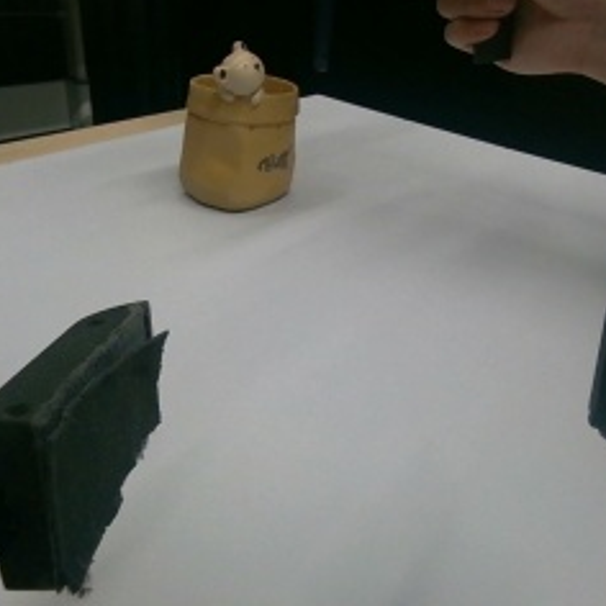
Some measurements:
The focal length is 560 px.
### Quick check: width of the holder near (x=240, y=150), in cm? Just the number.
7.2

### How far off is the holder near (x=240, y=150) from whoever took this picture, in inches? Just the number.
14.3

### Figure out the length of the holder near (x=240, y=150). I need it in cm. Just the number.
10.2

